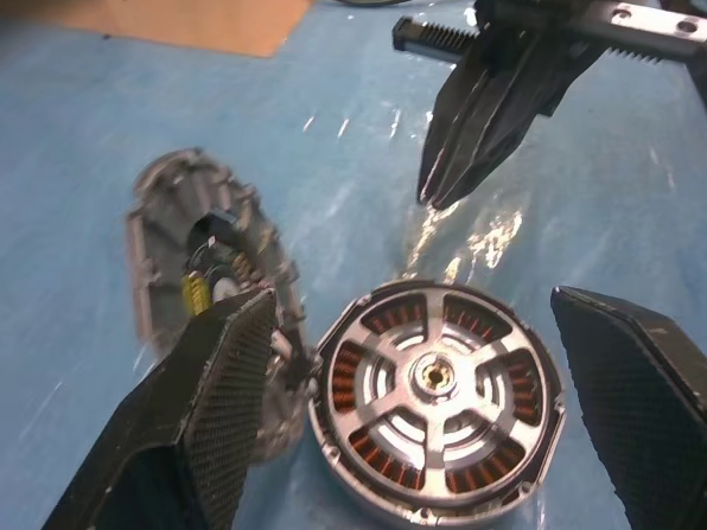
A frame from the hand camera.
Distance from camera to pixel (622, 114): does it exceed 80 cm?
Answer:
No
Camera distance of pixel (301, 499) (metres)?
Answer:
Around 0.176 m.
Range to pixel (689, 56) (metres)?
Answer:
The camera is 0.141 m from pixel (689, 56).
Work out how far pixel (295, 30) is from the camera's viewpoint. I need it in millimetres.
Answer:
Around 414 mm.
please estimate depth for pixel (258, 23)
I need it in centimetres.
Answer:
42.3 cm.
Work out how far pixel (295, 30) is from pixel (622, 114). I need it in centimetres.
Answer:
The distance is about 27.9 cm.
